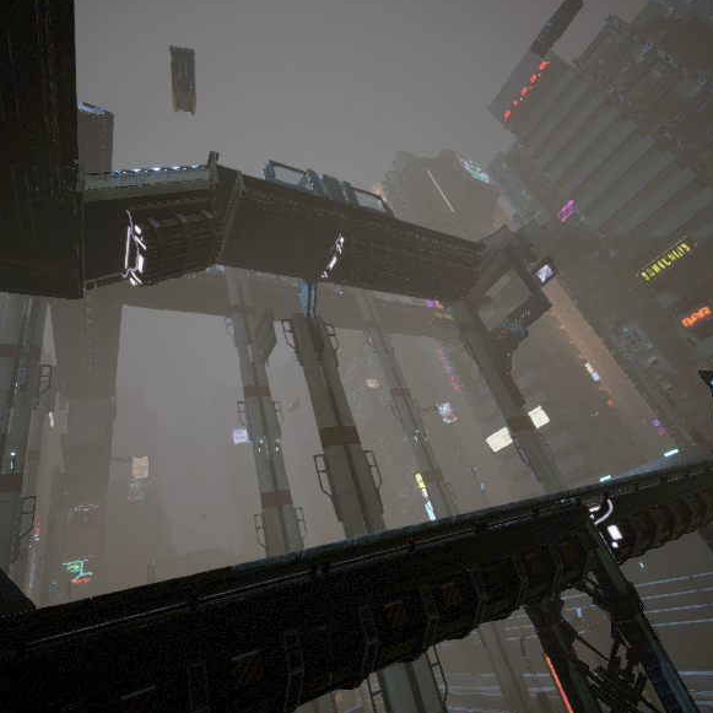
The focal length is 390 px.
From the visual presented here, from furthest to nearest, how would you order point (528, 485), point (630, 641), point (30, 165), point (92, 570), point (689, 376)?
point (92, 570), point (528, 485), point (689, 376), point (30, 165), point (630, 641)

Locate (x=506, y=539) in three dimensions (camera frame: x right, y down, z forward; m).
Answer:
(3.29, 4.04, 8.68)

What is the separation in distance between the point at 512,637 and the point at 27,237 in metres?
53.1

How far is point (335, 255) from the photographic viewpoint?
23529mm

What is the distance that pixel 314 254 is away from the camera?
23.9 metres

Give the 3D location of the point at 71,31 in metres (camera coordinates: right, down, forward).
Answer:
(-8.19, -9.34, 11.26)

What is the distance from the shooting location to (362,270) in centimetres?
2438

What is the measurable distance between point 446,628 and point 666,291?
151 ft

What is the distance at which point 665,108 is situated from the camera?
44456mm

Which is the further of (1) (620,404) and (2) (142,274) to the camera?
(1) (620,404)

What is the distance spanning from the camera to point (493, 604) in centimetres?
810

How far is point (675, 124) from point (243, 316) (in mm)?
47917

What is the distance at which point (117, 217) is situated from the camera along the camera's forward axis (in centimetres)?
1625

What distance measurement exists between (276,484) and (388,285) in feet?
53.7

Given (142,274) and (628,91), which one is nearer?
(142,274)

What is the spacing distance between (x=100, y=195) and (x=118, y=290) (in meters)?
24.7

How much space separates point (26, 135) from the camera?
12.3 metres

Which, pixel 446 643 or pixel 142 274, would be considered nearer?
pixel 142 274

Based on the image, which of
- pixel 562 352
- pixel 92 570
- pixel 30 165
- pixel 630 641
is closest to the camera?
pixel 630 641

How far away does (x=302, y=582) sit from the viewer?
20.0 ft

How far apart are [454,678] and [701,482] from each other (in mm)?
46228

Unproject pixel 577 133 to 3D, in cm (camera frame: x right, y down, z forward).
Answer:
(2688, -2724, 4962)

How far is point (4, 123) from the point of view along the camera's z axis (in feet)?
38.9
